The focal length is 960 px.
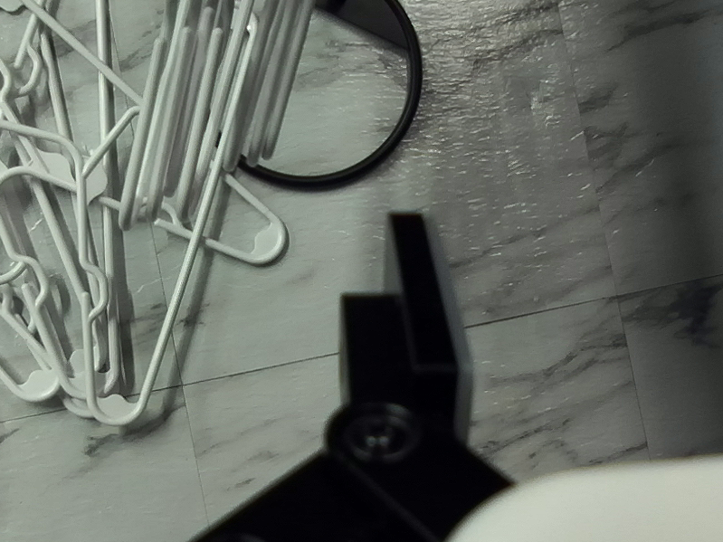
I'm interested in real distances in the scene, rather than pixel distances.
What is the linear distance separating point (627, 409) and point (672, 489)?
0.630 metres

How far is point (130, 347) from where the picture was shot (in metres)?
0.625

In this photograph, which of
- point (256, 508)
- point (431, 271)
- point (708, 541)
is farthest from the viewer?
point (431, 271)

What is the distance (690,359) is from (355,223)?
0.837ft

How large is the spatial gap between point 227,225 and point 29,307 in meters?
0.139

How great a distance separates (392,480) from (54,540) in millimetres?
572

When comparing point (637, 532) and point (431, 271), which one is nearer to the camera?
point (637, 532)

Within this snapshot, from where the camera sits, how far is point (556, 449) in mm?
672

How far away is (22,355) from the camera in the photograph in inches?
24.04

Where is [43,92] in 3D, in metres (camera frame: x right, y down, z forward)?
(-0.210, -0.118, 0.620)

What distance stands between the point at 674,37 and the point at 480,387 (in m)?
0.287

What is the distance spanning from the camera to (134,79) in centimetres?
63.4

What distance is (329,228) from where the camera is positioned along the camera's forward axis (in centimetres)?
65.2

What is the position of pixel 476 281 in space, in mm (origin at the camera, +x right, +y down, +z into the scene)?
(78, 7, 668)

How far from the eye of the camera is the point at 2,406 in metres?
0.608

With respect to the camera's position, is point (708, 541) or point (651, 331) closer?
point (708, 541)

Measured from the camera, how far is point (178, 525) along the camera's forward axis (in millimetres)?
625

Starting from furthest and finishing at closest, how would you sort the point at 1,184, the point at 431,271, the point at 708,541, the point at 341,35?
the point at 341,35 → the point at 1,184 → the point at 431,271 → the point at 708,541

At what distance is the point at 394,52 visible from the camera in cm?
66.6

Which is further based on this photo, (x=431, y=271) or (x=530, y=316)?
(x=530, y=316)

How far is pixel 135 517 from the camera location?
62.0 centimetres

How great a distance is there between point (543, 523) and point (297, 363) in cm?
57.3

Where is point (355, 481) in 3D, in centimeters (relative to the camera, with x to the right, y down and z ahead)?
(-0.1, 2.2, 10.0)
